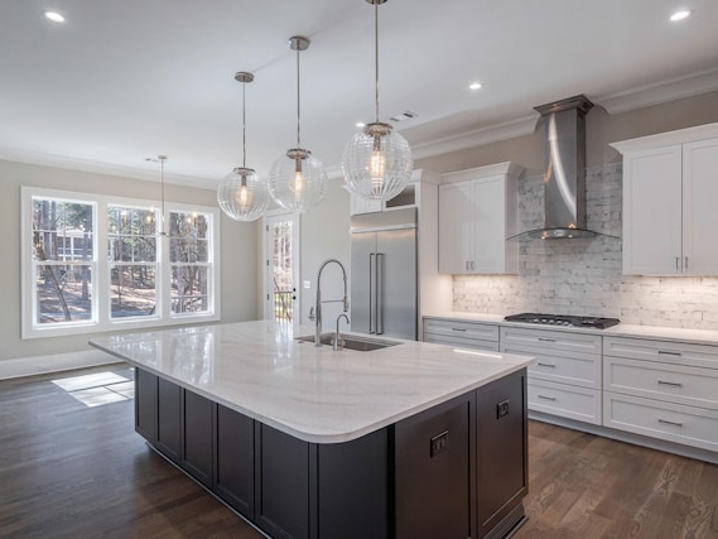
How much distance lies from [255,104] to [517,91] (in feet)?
7.31

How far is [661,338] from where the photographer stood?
3.07m

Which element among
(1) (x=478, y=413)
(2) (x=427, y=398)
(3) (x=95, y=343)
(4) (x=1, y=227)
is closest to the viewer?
(2) (x=427, y=398)

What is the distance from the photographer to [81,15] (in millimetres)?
2490

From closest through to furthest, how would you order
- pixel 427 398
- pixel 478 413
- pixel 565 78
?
pixel 427 398, pixel 478 413, pixel 565 78

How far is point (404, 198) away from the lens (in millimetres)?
4974

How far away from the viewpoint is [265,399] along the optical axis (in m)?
1.70

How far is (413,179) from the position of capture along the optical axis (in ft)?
14.5

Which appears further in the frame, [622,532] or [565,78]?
[565,78]

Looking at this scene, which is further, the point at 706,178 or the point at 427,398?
the point at 706,178

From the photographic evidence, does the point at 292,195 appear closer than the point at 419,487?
No

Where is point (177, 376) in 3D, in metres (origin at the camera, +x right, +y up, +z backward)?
(-0.85, -0.51, -2.07)

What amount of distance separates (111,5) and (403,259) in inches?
122

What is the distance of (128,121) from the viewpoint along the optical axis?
169 inches

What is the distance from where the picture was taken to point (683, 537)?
2.17 meters

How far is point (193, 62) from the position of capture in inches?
120

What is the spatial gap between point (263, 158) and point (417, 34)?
3454 millimetres

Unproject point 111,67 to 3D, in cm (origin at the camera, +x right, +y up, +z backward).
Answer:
(-175, 143, -313)

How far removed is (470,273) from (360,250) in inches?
50.1

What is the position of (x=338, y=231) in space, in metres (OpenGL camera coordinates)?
(-0.28, 0.54, -6.18)

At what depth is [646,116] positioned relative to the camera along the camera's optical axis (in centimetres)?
359

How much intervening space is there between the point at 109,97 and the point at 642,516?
476 centimetres

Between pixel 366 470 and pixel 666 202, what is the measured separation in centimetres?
306
